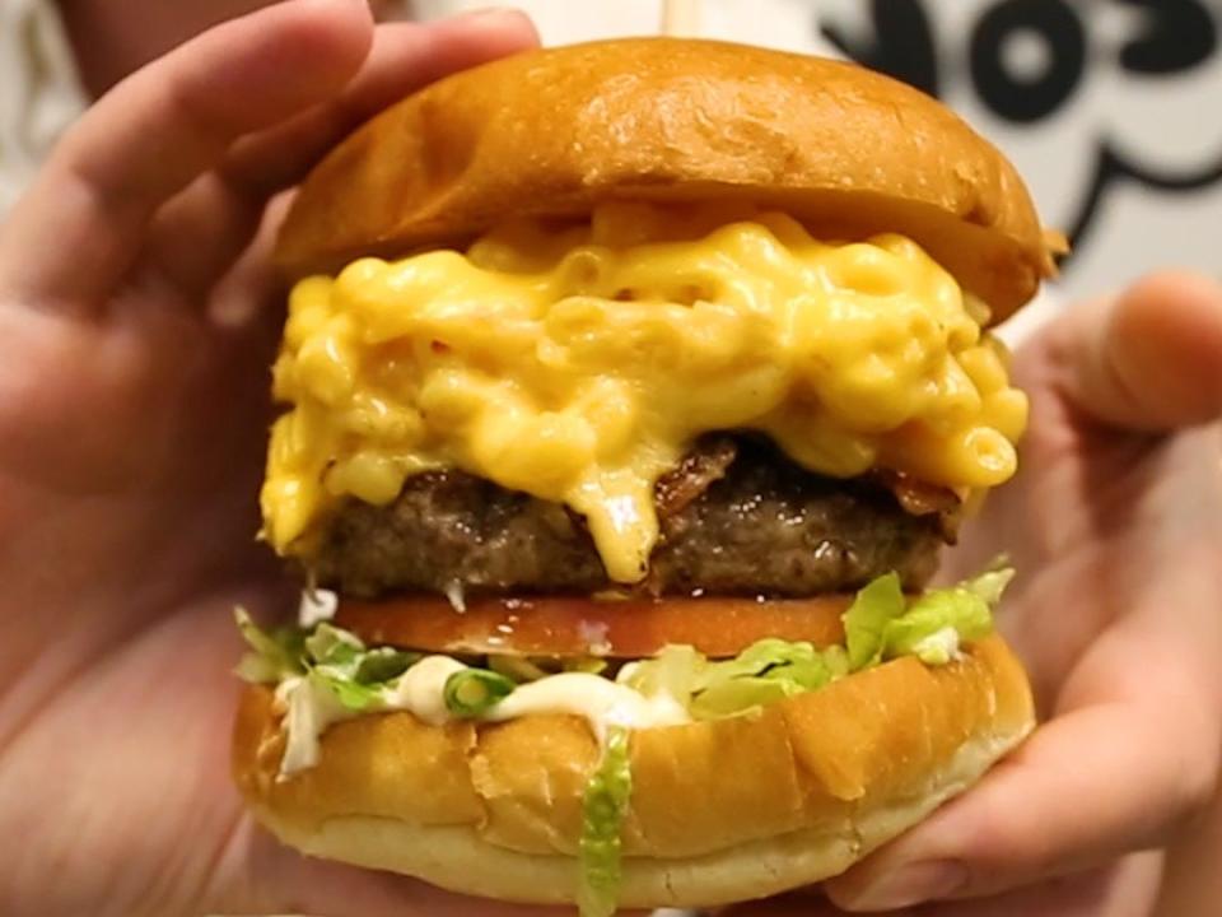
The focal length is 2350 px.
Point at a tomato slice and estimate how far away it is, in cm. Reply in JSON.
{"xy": [591, 625], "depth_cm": 31.3}
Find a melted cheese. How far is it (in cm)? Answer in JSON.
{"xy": [632, 369], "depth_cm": 30.7}
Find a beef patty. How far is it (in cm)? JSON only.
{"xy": [693, 553], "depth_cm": 31.6}
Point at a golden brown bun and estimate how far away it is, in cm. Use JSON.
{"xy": [679, 790], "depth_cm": 29.3}
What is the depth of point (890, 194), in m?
0.310
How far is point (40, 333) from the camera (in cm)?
35.0
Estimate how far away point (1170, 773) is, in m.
0.335
